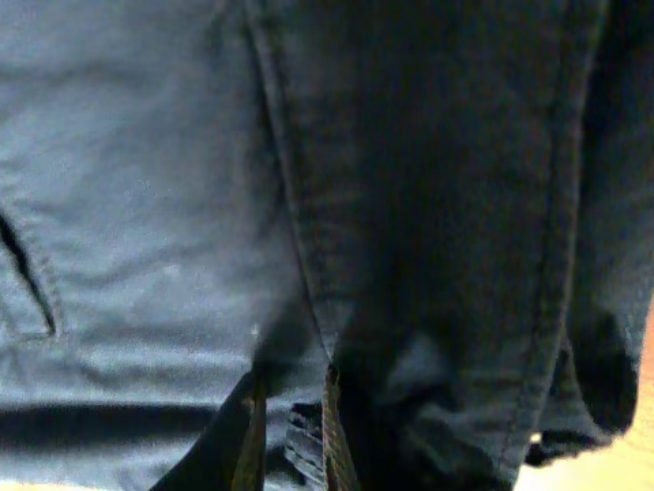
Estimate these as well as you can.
Point (555, 270) further away than point (63, 449)? Write 1 for yes and 0 for no.
0
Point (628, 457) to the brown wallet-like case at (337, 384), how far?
not found
Report the depth value at the folded garment at (135, 205).
98 millimeters
